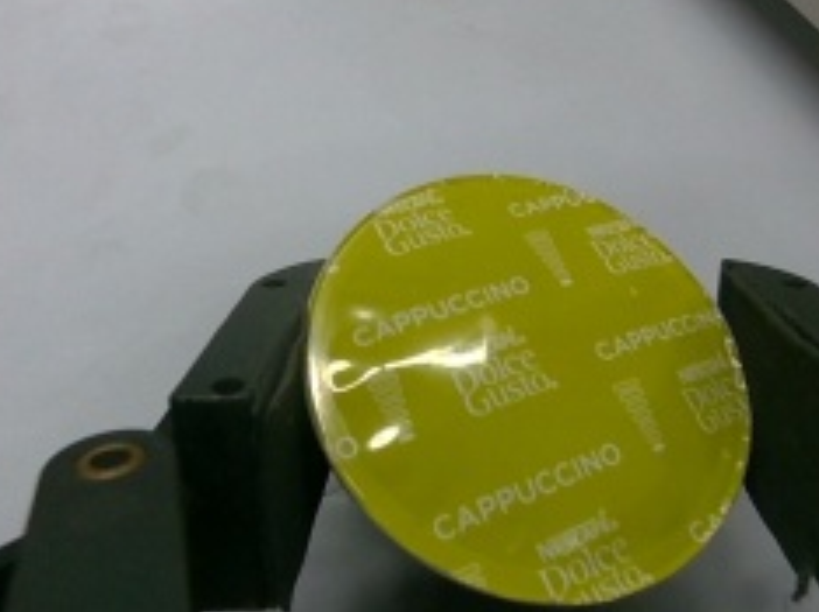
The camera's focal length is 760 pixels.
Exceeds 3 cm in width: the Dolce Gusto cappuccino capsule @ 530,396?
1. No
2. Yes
2. Yes

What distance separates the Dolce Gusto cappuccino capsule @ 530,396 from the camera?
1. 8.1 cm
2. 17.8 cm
1. 8.1 cm

